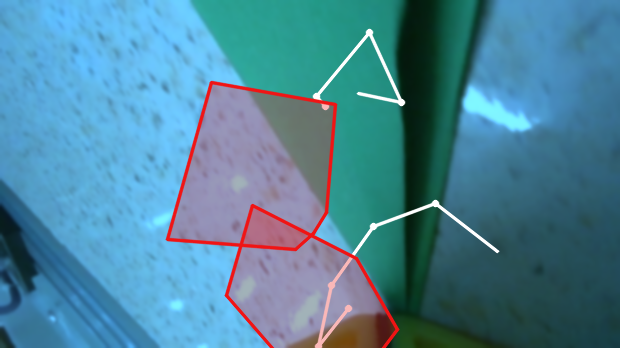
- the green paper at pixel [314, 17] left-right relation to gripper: left
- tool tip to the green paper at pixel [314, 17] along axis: 0.9 cm
